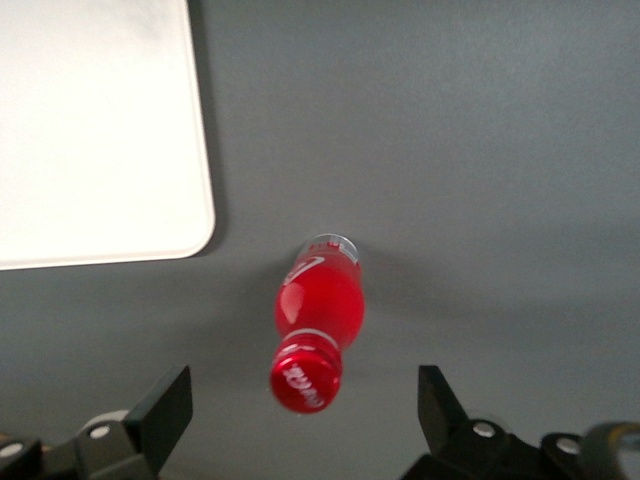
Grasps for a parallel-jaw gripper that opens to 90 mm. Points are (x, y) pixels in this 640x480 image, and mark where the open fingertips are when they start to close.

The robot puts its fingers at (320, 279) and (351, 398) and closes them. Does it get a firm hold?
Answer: Yes

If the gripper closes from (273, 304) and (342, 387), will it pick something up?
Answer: Yes

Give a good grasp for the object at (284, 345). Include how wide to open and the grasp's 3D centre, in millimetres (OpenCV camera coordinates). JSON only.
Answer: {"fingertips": [[253, 339], [365, 353]], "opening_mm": 51, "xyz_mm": [-7, 48, 174]}

